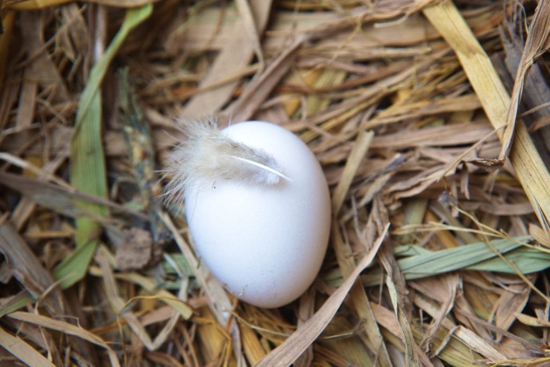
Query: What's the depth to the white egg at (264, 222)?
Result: Its depth is about 16.5 cm.
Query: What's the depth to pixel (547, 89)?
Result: Its depth is about 17.4 cm.
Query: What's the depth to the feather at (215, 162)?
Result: Its depth is about 16.5 cm.
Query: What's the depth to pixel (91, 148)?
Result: Its depth is about 20.7 cm.
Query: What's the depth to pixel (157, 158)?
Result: Its depth is about 21.1 cm.
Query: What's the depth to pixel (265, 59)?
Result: Its depth is about 21.7 cm.
